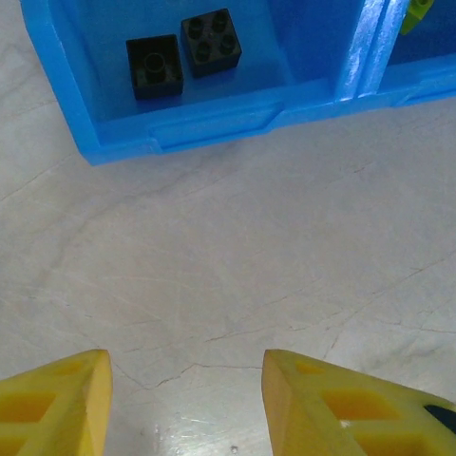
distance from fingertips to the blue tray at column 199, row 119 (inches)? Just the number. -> 5.6
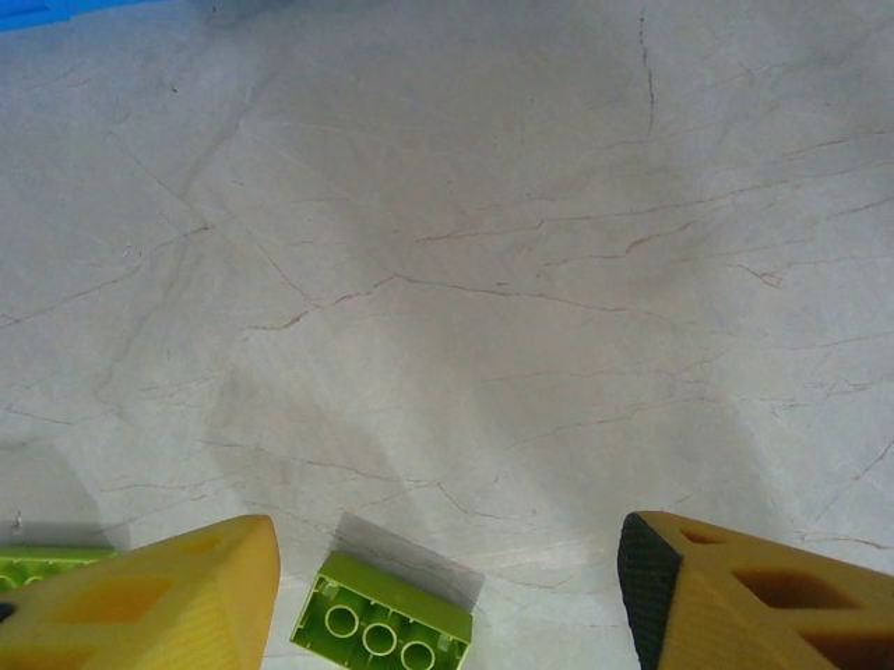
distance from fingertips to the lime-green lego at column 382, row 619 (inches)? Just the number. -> 5.5
